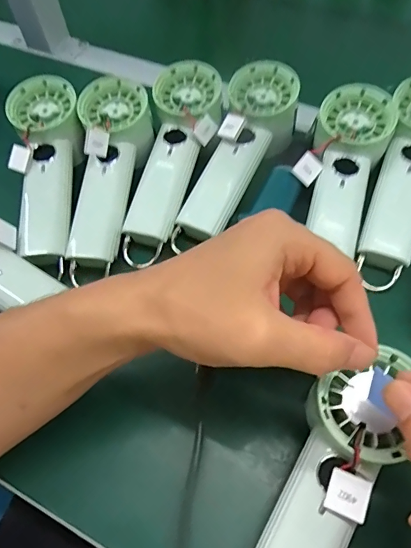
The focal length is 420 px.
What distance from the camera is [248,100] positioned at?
38.0 cm

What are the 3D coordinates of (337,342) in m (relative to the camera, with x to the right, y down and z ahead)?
(0.061, 0.031, 0.192)

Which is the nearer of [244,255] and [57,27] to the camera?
[244,255]

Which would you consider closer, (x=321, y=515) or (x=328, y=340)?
(x=328, y=340)

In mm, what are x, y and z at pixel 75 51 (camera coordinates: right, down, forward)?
(-162, -277, 518)

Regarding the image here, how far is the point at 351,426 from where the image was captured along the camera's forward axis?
23.2 centimetres

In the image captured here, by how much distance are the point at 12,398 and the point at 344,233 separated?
26.0 cm

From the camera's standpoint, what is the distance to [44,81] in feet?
1.25

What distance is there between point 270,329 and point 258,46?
862mm

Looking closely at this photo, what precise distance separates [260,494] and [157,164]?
0.875 ft

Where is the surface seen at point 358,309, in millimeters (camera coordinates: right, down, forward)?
(80, 19, 217)

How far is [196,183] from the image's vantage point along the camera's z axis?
0.36 m

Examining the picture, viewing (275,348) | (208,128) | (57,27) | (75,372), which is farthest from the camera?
(57,27)

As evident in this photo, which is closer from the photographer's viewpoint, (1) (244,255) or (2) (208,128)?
(1) (244,255)

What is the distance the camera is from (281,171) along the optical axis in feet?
1.17

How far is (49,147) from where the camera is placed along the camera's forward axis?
1.202 ft

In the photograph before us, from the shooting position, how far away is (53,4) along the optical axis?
486 millimetres

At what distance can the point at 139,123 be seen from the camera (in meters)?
0.37

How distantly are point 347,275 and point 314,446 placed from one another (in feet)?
0.34

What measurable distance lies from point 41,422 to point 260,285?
160mm

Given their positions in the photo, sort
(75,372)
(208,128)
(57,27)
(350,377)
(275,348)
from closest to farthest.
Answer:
1. (275,348)
2. (75,372)
3. (350,377)
4. (208,128)
5. (57,27)

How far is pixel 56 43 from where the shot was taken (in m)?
0.51

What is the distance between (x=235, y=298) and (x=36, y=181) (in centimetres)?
25.2
